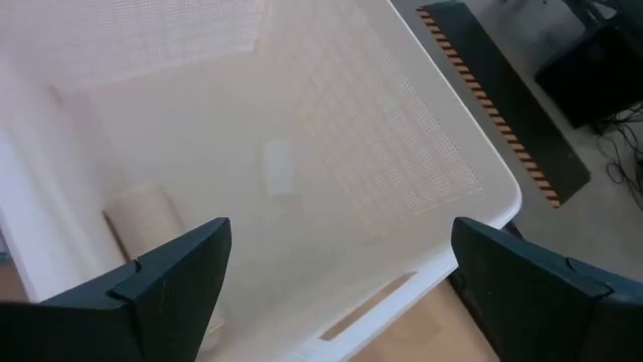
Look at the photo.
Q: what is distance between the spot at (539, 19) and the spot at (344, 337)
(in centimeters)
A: around 293.4 centimetres
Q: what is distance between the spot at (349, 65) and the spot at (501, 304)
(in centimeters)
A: around 30.6 centimetres
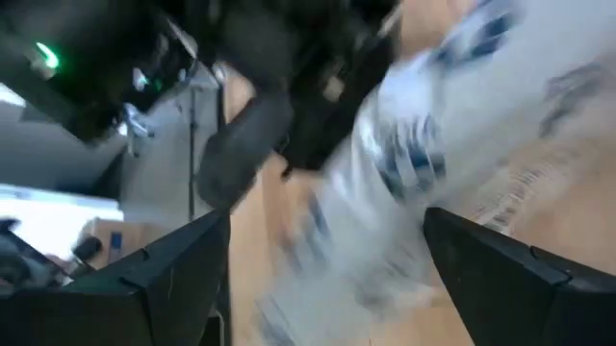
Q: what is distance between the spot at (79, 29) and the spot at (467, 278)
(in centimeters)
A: around 17.2 centimetres
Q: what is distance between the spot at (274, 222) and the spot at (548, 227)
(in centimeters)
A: around 22.7 centimetres
